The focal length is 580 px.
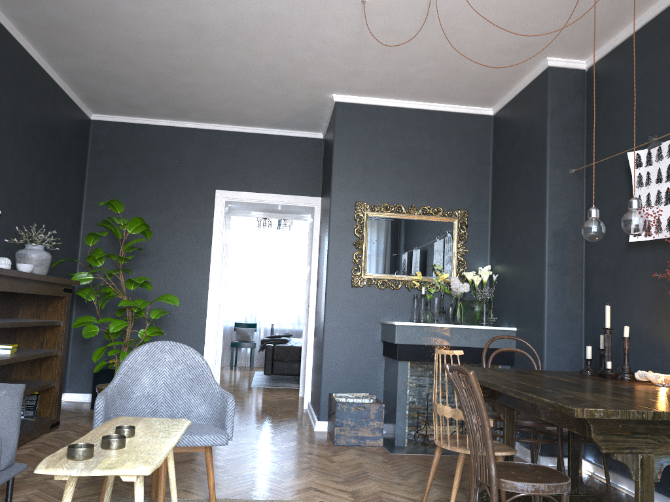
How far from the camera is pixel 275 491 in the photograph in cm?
323

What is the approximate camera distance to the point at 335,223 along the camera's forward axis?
5.21 metres

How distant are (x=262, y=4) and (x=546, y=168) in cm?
233

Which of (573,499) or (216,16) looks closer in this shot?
(573,499)

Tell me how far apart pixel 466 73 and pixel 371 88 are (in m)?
0.85

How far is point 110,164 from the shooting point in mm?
6160

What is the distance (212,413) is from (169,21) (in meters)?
2.77

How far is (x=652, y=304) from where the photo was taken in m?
3.48

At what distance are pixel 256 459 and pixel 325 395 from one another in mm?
1245

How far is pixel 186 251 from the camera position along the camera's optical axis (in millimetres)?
6161

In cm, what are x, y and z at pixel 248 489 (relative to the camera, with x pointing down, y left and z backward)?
(128, 48, -323)

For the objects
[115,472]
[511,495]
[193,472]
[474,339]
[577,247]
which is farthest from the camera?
[474,339]

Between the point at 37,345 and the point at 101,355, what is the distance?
24.1 inches

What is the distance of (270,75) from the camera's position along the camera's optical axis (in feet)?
16.2

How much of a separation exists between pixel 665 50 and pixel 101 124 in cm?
523

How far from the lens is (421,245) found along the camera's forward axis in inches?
207

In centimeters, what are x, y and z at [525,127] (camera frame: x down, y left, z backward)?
(-109, -155, -472)

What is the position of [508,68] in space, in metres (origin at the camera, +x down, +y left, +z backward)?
(-1.51, -1.37, -4.56)

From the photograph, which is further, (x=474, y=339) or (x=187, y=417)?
(x=474, y=339)

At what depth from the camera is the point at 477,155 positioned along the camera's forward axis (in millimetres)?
5410

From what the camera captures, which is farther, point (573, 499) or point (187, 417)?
point (573, 499)

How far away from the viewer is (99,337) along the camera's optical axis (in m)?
5.99

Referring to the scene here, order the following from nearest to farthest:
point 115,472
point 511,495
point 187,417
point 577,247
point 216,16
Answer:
1. point 115,472
2. point 187,417
3. point 511,495
4. point 216,16
5. point 577,247
